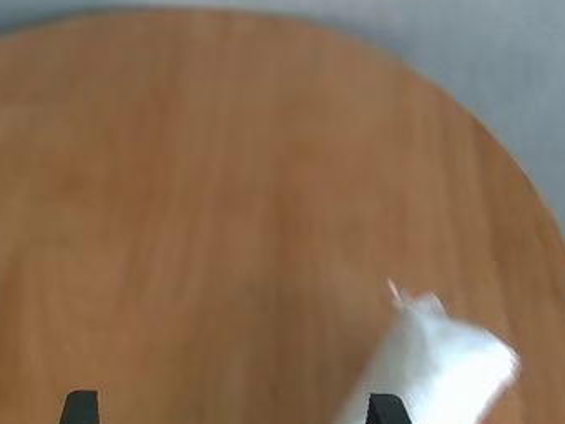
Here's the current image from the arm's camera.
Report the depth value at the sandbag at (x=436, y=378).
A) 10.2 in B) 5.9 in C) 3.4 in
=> A)
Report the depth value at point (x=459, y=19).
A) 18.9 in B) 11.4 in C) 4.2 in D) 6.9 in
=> A)
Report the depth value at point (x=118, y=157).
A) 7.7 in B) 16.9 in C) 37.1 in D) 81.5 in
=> B)
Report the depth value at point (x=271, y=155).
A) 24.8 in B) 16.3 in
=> B)
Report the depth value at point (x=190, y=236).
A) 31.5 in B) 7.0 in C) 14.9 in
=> C)
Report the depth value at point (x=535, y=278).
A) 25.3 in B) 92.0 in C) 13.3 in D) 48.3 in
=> C)
